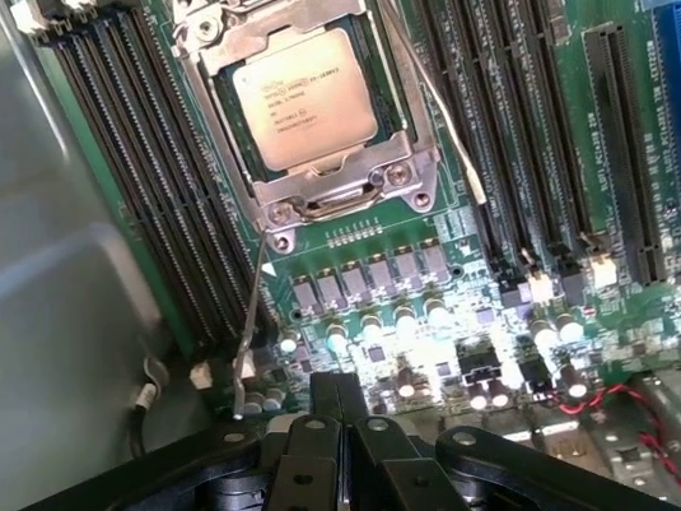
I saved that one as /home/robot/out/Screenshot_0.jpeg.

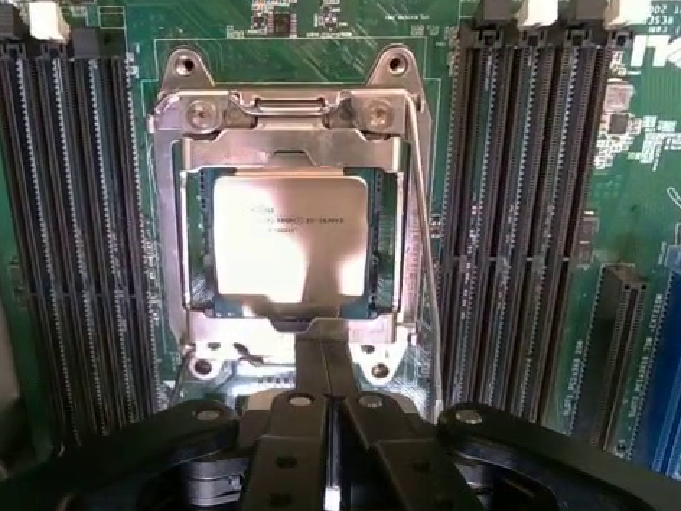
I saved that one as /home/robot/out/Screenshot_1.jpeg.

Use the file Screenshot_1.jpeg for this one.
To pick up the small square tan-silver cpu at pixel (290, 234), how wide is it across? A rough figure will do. 4cm
